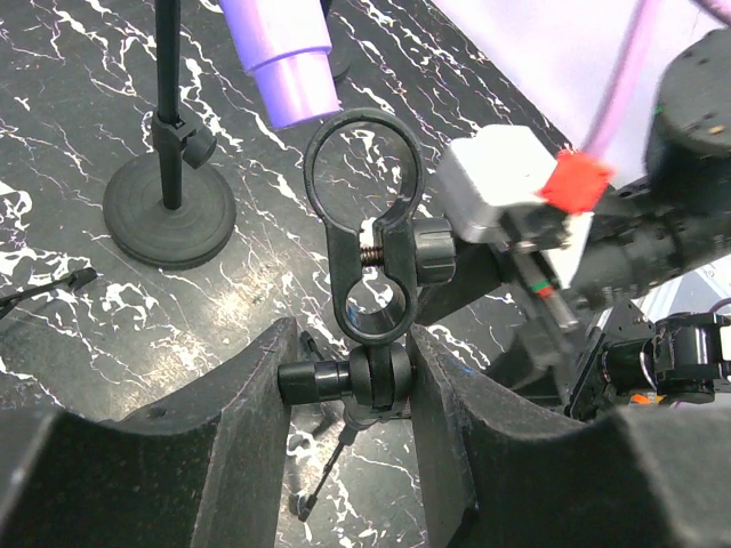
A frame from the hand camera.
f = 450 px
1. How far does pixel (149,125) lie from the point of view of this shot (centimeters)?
43.7 cm
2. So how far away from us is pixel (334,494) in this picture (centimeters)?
40.2 cm
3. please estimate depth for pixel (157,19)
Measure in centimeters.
22.3 cm
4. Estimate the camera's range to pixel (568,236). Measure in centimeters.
17.6 cm
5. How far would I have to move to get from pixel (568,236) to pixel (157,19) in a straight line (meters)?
0.222 m
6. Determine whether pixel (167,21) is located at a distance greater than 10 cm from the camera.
Yep
